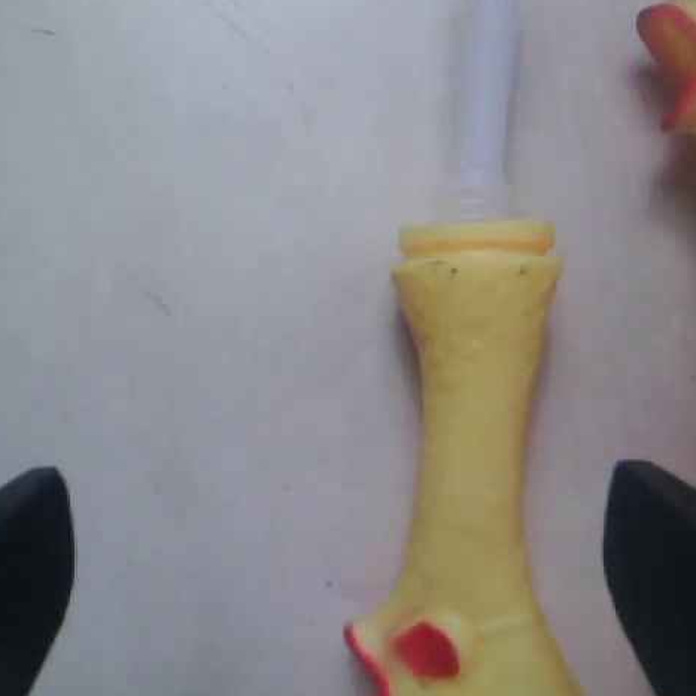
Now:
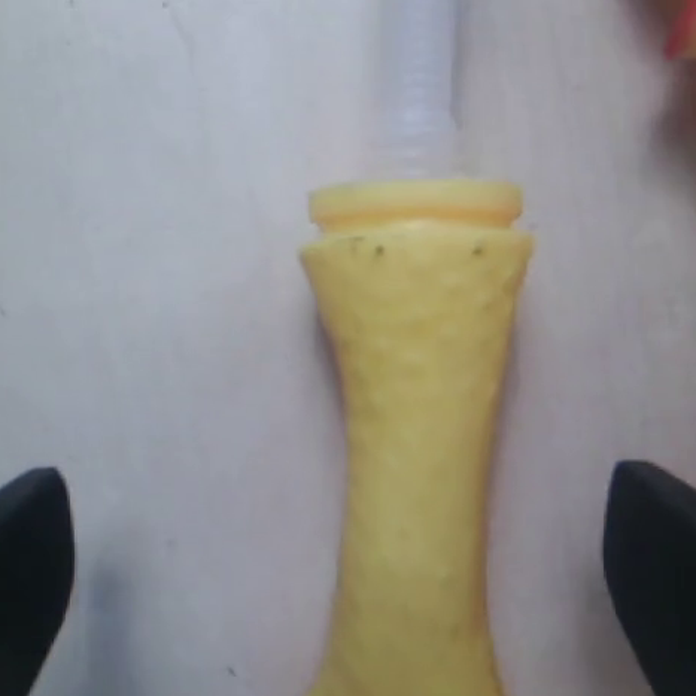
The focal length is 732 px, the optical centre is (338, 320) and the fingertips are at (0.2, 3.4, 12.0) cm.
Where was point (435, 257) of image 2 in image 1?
[492, 275]
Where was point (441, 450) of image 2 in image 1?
[493, 413]
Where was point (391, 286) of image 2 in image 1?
[460, 296]
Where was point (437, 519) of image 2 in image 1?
[490, 461]
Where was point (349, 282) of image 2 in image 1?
[430, 293]
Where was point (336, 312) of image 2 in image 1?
[418, 314]
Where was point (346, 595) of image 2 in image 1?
[422, 518]
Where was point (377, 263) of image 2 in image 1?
[451, 279]
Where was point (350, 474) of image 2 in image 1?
[426, 432]
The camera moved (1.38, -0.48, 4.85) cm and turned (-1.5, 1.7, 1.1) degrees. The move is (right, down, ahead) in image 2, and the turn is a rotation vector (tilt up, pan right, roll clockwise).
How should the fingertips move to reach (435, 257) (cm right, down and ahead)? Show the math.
Same point in image 1: (492, 275)
Lens distortion: small
With the camera's turn undone = (492, 275) rotated by (1.5, -1.7, -1.1) degrees = (469, 253)
Disparity in x = 469 - 435 = 34 px
Pixels from centre = 469 - 338 = 131 px
Depth = (focal length × move right - pixels from centre × move ahead) / disparity = (732 × 1.38 - 131 × 4.85) / 34 = (1010.16 - 635.35) / 34 = 374.81 / 34 = 11.0 cm
Right of the camera = (x - centre x) × depth / focal length = (435 - 338) × 11.0 / 732 = 1.5 cm
Down from the camera = (y - centre y) × depth / focal length = (257 - 320) × 11.0 / 732 = -0.9 cm
From the fingertips = (right, down, depth) - fingertips = (1.5, -0.9, 11.0) - (0.2, 3.4, 12.0) = (1.3, -4.3, -1.0) cm
Between the fingers? no
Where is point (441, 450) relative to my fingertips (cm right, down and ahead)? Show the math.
Same point in image 1: (493, 413)
Lens distortion: small
With the camera's turn undone = (493, 413) rotated by (1.5, -1.7, -1.1) degrees = (472, 390)
Disparity in y = 390 - 450 = -60 px
Pixels from centre = 390 - 320 = 70 px
Depth = (focal length × move down - pixels from centre × move ahead) / disparity = (732 × (-0.48) - 70 × 4.85) / (-60) = (-351.36 - 339.5) / (-60) = -690.86 / (-60) = 11.5 cm
Right of the camera = (x - centre x) × depth / focal length = (441 - 338) × 11.5 / 732 = 1.6 cm
Down from the camera = (y - centre y) × depth / focal length = (450 - 320) × 11.5 / 732 = 2.0 cm
From the fingertips = (right, down, depth) - fingertips = (1.6, 2.0, 11.5) - (0.2, 3.4, 12.0) = (1.4, -1.4, -0.5) cm
Between the fingers? maybe
